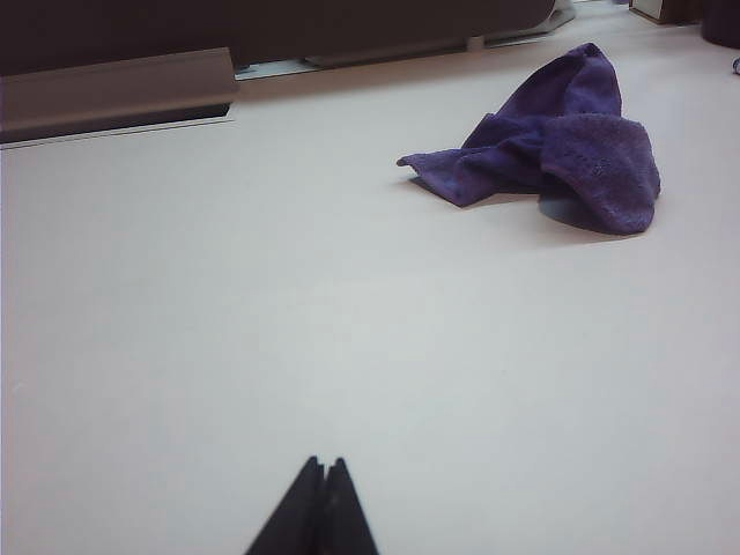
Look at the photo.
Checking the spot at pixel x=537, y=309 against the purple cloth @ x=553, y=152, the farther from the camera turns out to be the purple cloth @ x=553, y=152.
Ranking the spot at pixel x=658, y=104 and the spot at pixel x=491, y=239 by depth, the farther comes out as the spot at pixel x=658, y=104.
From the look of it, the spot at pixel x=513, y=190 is 40.6 cm from the camera.
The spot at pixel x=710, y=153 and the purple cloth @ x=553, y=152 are 16.7 cm apart.
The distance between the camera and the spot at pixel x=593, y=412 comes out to 24.2 cm.
